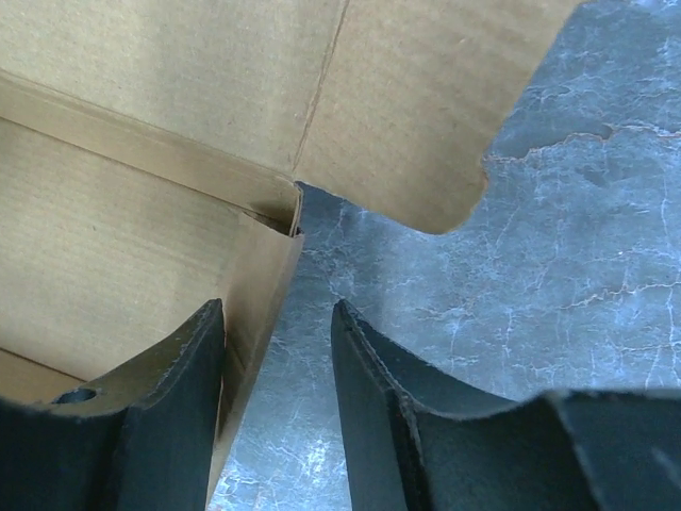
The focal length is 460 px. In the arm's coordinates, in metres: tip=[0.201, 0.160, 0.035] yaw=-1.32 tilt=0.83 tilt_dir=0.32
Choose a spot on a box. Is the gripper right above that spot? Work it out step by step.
Box: pixel (46, 234)
Spot straight below the gripper: (283, 295)
Offset right in the image ≈ -0.093 m
Offset up in the image ≈ 0.024 m
Image right, in the arm's axes = (cos(yaw), sin(yaw)) = (cos(-1.32), sin(-1.32)) = (0.248, -0.969)
Image up, in the arm's axes = (-sin(yaw), cos(yaw)) = (0.969, 0.248)
Move = offset right × image right + offset up × image up = -0.093 × (0.248, -0.969) + 0.024 × (0.969, 0.248) = (0.000, 0.096) m
Target = tip + move = (0.201, 0.160) + (0.000, 0.096) = (0.201, 0.256) m
Length of the move = √(0.000² + 0.096²) = 0.096 m
Lined up (within 0.02 m)? 0.096 ≥ 0.02, so no
